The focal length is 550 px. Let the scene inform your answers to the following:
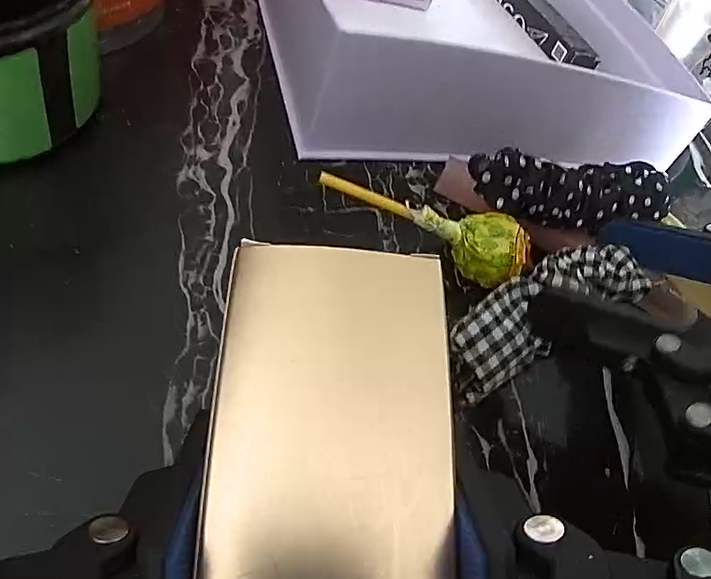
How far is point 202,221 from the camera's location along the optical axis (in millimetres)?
177

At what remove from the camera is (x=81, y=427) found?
0.13 metres

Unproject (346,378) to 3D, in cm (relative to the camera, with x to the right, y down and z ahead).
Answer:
(-0.2, 1.6, 9.8)

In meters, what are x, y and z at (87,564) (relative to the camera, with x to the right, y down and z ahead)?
(-0.038, 0.040, 0.065)

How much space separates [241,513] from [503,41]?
0.31 meters

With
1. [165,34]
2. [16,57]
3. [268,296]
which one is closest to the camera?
[268,296]

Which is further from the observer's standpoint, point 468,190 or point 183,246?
point 468,190

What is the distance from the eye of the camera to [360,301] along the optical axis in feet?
0.35

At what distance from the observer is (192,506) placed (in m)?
0.08

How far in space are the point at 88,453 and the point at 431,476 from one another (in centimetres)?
9.3

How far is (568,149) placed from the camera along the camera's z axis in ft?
0.79

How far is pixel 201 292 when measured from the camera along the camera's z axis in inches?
6.44

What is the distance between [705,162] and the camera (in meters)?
0.32

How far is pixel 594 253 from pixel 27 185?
199mm

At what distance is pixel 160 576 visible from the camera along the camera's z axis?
69 mm

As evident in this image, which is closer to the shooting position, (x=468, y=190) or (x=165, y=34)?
(x=468, y=190)

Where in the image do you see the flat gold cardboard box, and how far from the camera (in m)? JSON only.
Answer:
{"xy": [322, 507], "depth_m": 0.085}

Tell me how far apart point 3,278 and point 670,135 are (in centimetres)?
30.9

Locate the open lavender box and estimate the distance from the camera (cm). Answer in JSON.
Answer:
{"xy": [500, 101], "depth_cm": 20.3}
